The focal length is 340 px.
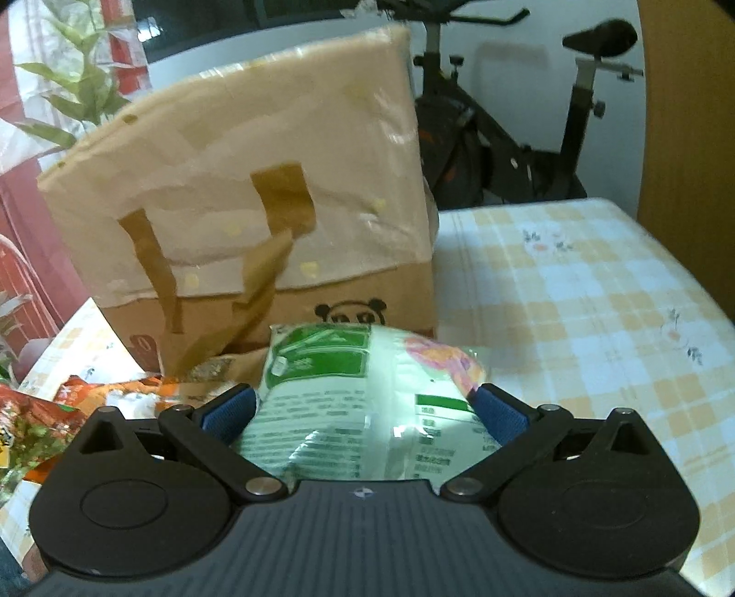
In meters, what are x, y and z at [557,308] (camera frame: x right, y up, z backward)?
(0.162, -0.004, -0.253)

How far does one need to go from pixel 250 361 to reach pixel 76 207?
178 millimetres

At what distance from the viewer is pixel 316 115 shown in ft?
0.465

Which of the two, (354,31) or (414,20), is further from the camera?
(354,31)

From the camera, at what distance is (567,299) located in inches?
10.19

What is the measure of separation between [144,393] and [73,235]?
0.463 feet

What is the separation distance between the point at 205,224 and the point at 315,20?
1.455m

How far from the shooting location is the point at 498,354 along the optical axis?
0.765 feet

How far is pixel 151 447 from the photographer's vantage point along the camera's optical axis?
7.4 cm

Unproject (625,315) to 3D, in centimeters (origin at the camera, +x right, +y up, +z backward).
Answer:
(22.0, -0.9, -22.5)

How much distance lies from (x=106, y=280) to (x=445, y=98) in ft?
3.959

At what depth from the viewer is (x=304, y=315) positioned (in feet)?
0.726

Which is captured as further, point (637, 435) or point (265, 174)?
point (265, 174)

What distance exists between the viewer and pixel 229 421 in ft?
0.339

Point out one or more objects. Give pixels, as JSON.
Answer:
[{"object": "pale green packet", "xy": [363, 391]}]

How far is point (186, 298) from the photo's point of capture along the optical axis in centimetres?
21.4

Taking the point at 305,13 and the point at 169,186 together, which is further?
the point at 305,13

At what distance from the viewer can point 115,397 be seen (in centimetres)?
19.5
